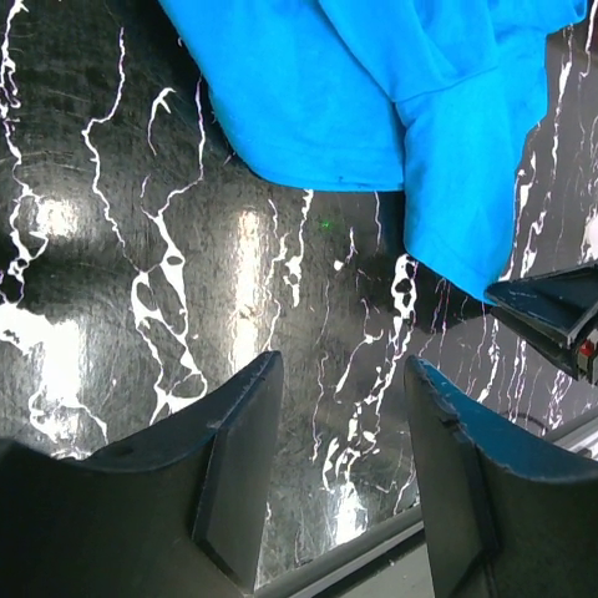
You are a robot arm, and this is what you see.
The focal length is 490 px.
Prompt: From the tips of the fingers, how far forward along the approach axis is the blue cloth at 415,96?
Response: ~0.175 m

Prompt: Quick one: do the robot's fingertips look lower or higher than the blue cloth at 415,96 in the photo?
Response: lower

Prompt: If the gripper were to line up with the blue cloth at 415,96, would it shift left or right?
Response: right

